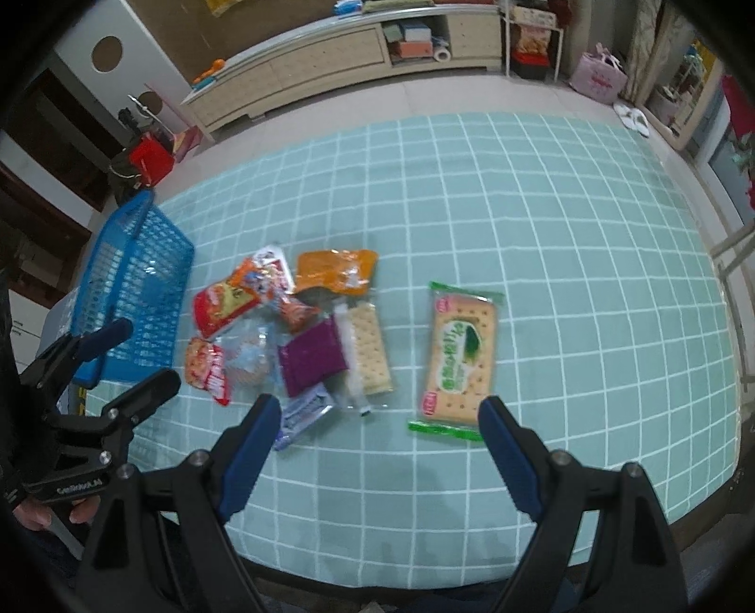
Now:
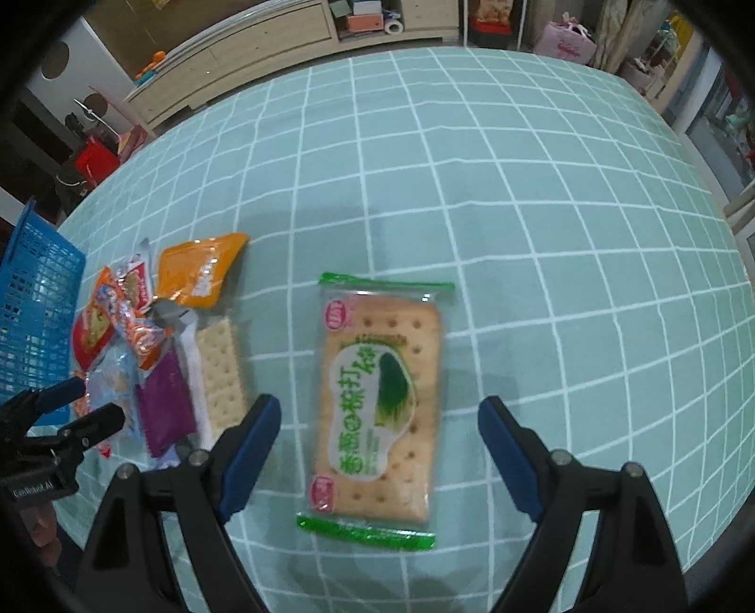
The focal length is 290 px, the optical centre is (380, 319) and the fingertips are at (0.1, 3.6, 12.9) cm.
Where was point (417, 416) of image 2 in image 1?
[483, 359]
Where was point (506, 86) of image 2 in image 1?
[542, 155]
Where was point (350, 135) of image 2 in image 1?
[439, 191]
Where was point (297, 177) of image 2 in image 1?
[406, 218]
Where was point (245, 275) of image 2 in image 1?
[378, 278]
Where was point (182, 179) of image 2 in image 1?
[305, 200]
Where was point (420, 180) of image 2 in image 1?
[485, 230]
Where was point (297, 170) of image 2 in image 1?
[406, 213]
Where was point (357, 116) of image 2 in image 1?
[443, 176]
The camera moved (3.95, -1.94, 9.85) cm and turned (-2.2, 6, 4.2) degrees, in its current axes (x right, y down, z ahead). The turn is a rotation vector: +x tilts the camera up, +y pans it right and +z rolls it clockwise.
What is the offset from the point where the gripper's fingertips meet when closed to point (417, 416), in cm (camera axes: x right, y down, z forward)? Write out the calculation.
Same point in image 1: (483, 359)
Lens distortion: small
Without the rotation = (483, 359) rotated by (2.2, -6, -4.2) degrees = (452, 340)
Parallax in y = 340 − 416 = -76 px
Pixels from centre = 340 − 319 = 21 px
Depth = (focal length × move down − pixels from centre × move ahead) / parallax = (290 × (-1.94) − 21 × 9.85) / (-76) = (-562.6 − 206.85) / (-76) = -769.45 / (-76) = 10.1 cm
Right of the camera ≈ 1.4 cm
Down from the camera ≈ 3.5 cm
From the fingertips = (right, down, depth) − fingertips = (1.4, 3.5, 10.1) − (0.1, 3.6, 12.9) = (1.3, -0.1, -2.8) cm
Would the fingertips close on that exact spot? maybe
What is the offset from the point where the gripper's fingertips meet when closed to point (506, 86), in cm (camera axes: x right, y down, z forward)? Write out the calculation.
Same point in image 1: (542, 155)
Lens distortion: too large to triangulate
Estimated depth ≈ 15.5 cm
Right of the camera ≈ 10.0 cm
Down from the camera ≈ -18.4 cm
From the fingertips = (right, down, depth) − fingertips = (10.0, -18.4, 15.5) − (0.1, 3.6, 12.9) = (9.9, -22.0, 2.6) cm
Would the fingertips close on that exact spot? no
